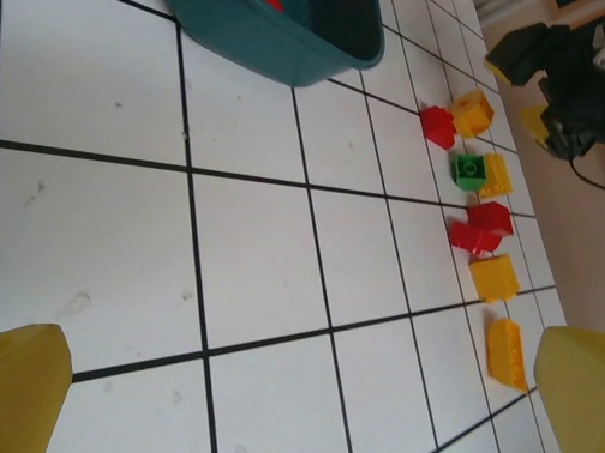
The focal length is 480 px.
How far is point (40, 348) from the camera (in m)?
0.084
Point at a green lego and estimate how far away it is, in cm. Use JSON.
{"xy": [469, 173], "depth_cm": 51.8}
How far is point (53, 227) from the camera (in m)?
0.209
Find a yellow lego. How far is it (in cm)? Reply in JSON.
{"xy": [472, 113], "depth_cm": 53.7}
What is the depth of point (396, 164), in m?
0.443
